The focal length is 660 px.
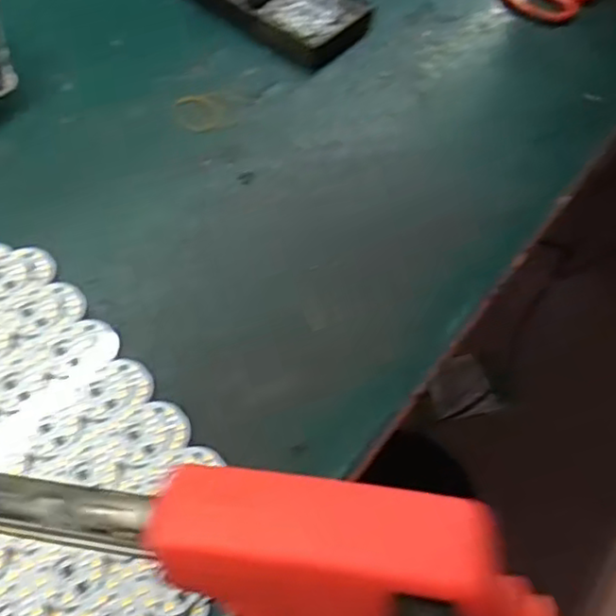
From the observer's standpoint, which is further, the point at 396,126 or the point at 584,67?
the point at 584,67

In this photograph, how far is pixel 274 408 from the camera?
0.345 meters

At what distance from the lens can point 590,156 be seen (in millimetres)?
500

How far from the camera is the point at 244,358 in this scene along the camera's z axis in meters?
0.356

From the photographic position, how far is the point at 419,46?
512 millimetres

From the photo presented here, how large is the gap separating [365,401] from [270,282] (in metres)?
0.088

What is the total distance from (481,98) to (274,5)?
178 mm

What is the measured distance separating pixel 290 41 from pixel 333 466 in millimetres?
331

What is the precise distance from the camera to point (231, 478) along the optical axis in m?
0.168

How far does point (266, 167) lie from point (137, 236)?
0.103m

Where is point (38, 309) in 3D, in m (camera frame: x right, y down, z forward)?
(-0.147, 0.000, 0.337)

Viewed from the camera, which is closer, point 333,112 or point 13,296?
point 13,296

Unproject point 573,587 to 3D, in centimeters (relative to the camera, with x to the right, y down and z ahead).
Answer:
(64.3, 69.7, 174.7)

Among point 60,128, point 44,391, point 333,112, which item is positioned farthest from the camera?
point 333,112

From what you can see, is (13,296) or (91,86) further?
(91,86)

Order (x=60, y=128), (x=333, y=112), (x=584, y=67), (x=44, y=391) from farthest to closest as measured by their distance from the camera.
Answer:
1. (x=584, y=67)
2. (x=333, y=112)
3. (x=60, y=128)
4. (x=44, y=391)

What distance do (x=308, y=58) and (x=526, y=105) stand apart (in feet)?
0.517

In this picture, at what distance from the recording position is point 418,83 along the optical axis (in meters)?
0.493

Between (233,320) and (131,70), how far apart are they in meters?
0.220

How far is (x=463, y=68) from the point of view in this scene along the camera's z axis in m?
0.500

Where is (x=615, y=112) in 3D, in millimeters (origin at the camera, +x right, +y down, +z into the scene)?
(210, -137, 508)

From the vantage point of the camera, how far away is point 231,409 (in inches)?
13.26

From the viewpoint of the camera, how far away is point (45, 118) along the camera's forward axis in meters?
0.420
